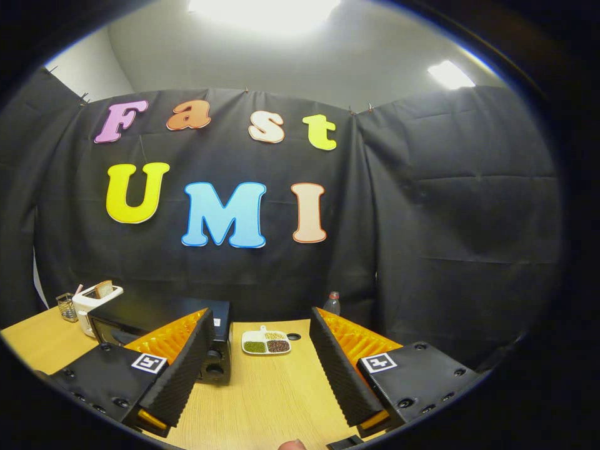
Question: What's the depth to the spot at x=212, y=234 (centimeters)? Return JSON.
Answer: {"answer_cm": 78.8}

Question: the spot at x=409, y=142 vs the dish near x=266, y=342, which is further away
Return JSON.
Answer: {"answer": "spot at x=409, y=142"}

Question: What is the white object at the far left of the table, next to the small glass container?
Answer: A toaster

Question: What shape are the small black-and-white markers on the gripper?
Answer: Square

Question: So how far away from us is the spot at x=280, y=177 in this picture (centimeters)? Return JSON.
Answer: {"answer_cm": 94.3}

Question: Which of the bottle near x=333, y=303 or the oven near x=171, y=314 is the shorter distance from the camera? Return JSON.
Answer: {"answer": "oven"}

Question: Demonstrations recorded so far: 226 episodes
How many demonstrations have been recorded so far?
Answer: 226 episodes

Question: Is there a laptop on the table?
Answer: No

